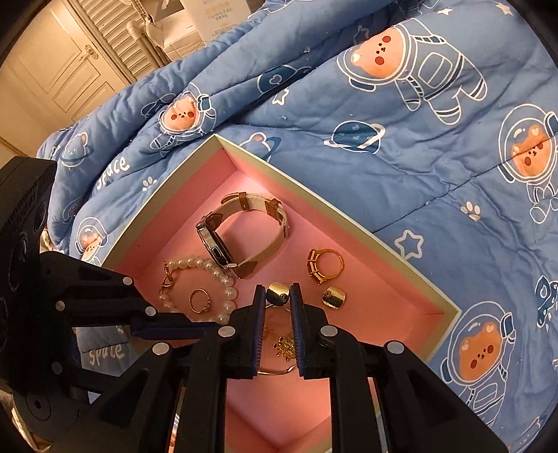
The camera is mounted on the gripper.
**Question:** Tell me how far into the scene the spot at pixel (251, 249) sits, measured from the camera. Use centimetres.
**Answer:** 16.0 cm

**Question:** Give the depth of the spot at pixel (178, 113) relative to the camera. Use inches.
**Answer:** 7.5 in

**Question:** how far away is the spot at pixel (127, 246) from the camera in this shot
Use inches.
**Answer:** 5.7 in

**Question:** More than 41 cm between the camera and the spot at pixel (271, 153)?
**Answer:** no

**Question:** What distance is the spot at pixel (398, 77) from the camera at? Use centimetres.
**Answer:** 10.8 cm

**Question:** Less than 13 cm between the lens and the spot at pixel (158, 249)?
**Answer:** no

